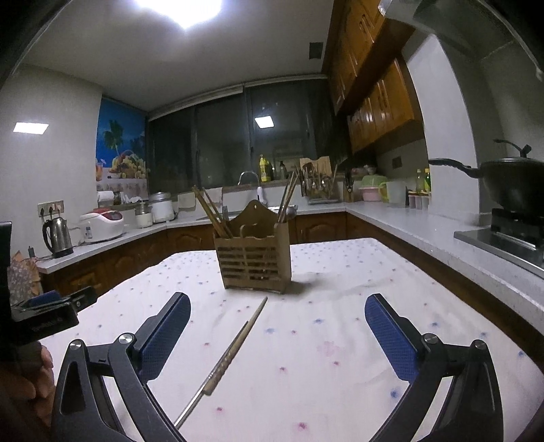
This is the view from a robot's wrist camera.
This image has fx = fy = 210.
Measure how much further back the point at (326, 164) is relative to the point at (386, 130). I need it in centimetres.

75.6 centimeters

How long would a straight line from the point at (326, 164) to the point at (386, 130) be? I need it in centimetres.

78.6 centimeters

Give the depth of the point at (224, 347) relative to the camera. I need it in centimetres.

25.1 centimeters

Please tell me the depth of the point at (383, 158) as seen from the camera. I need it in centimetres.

174.7 centimeters

